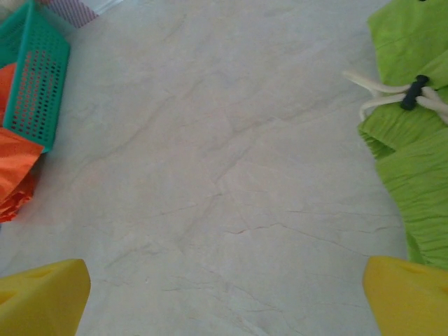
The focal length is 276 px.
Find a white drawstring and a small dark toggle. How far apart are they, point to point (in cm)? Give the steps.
White drawstring: pixel (381, 90), depth ≈ 20.5 cm
Small dark toggle: pixel (418, 90), depth ≈ 18.7 cm
Gap across the image ≈ 1.5 cm
Depth gap = 20.5 − 18.7 = 1.8 cm
Straight-line distance = √(gap across the image² + depth gap²) = √(1.5² + 1.8²) = 2.3 cm
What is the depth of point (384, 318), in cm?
8.3
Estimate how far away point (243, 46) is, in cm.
37.3
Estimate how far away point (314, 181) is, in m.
0.281
